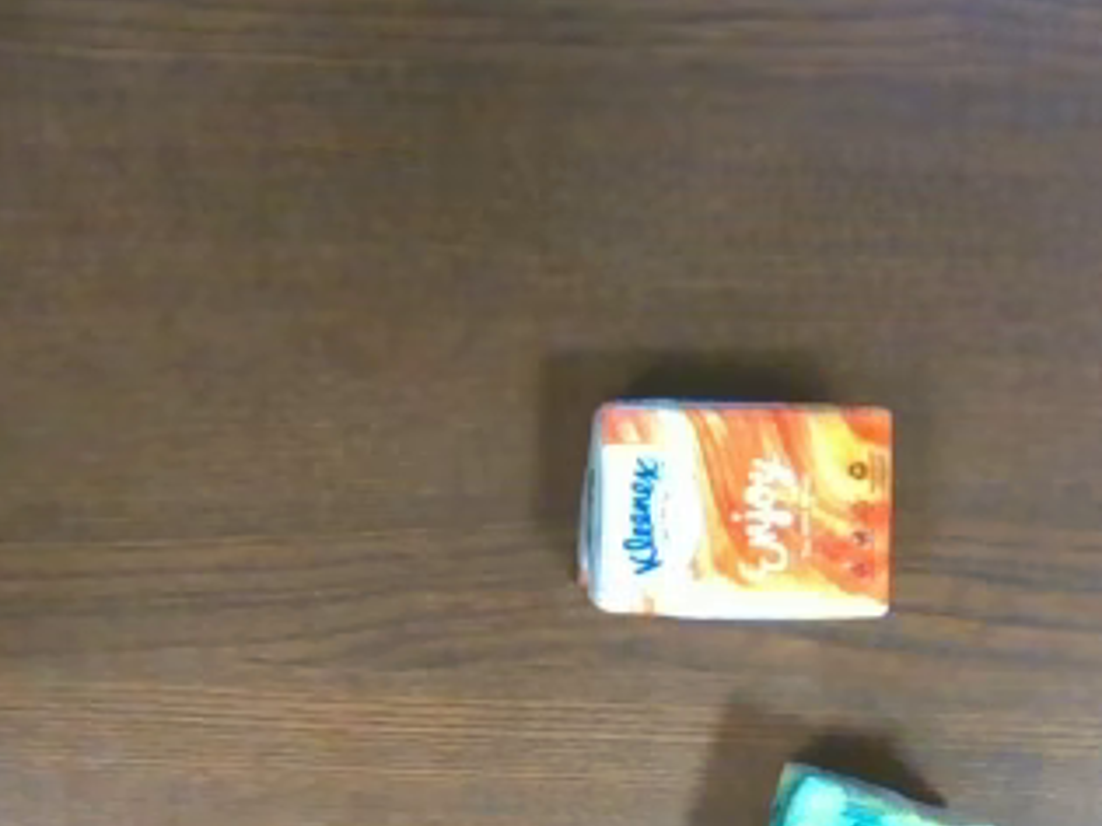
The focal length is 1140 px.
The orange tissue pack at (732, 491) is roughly 55 millimeters across.
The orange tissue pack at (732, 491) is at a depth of 290 millimeters.
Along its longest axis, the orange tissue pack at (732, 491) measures 77 millimeters.
